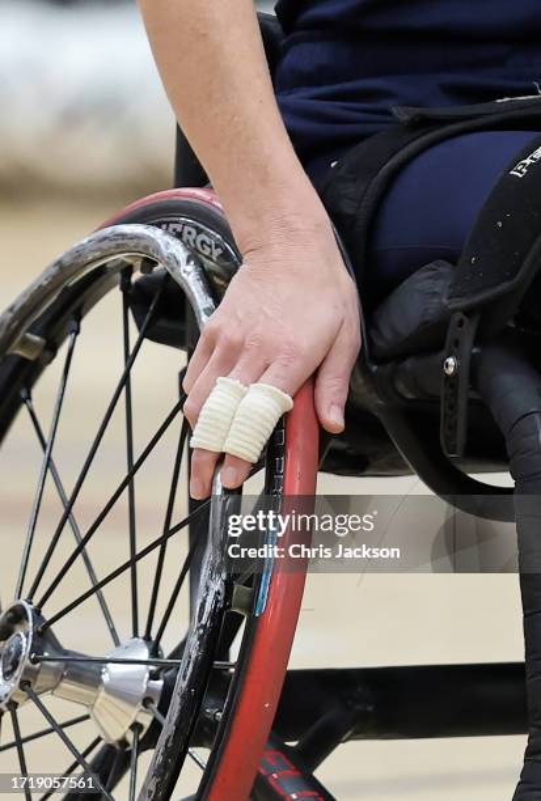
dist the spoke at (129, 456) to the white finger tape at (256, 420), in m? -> 0.31 m
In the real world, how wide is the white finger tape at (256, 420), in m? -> 0.02 m
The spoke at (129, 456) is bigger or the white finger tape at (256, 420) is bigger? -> The spoke
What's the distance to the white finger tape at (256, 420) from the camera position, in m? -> 1.30 m
